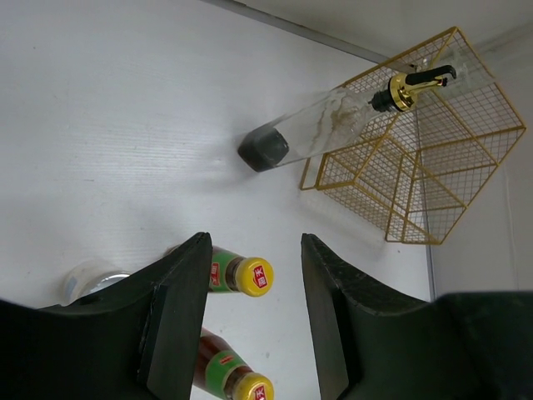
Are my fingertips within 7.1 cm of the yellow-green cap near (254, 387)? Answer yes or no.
no
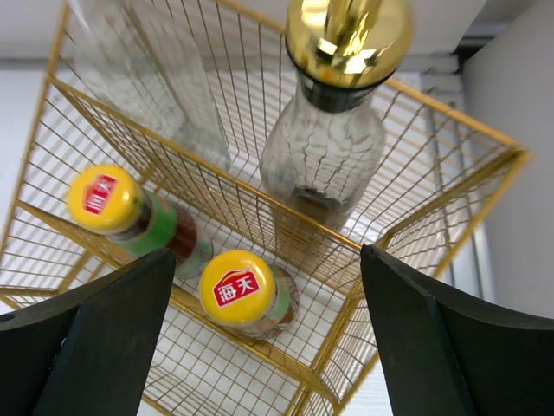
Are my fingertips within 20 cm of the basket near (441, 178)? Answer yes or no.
no
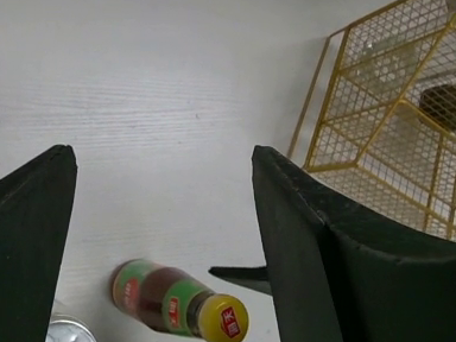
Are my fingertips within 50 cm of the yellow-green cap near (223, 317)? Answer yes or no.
yes
